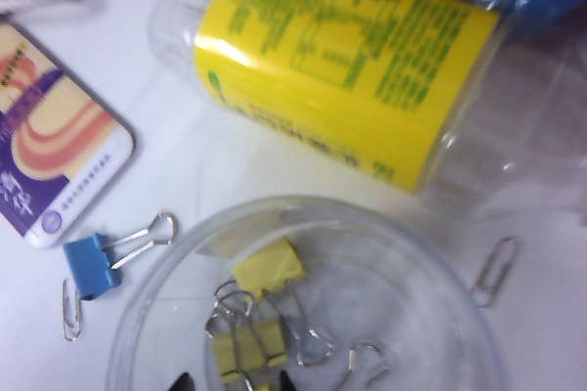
Question: Tell me the x, y, z offset in millimetres from the gripper's fingertips to the blue clip, along camera axes x right, y down, z forward.
Answer: (-71, -11, 96)

Question: the fingertips are the origin. camera axes are x right, y down, z forward. where is the purple card, in millimetres?
Answer: (-104, -59, 117)

